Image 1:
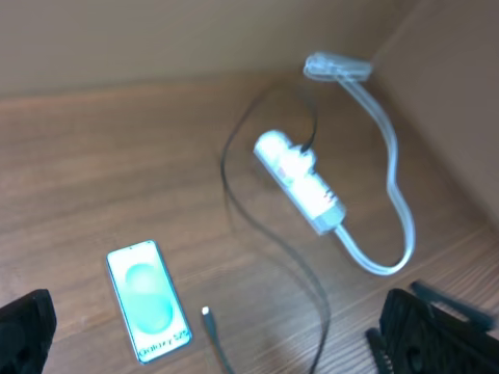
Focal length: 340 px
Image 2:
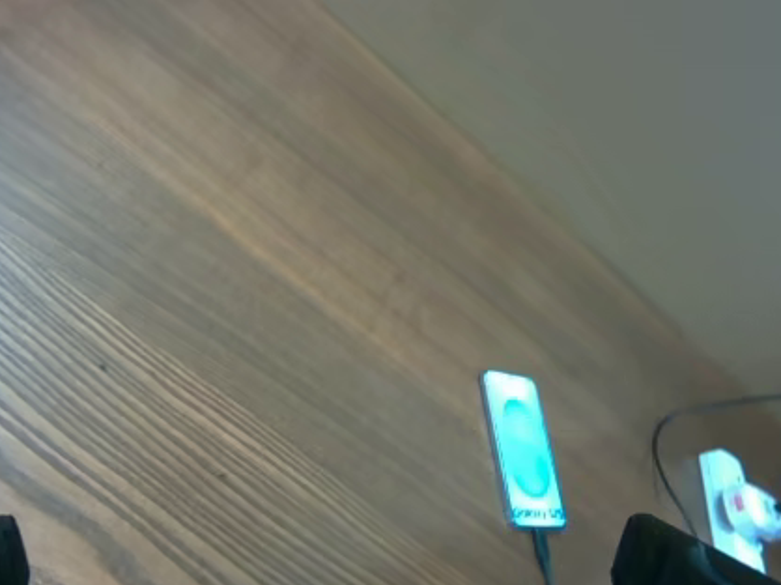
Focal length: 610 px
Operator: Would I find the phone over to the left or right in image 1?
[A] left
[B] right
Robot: A
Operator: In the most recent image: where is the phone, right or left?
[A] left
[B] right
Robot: B
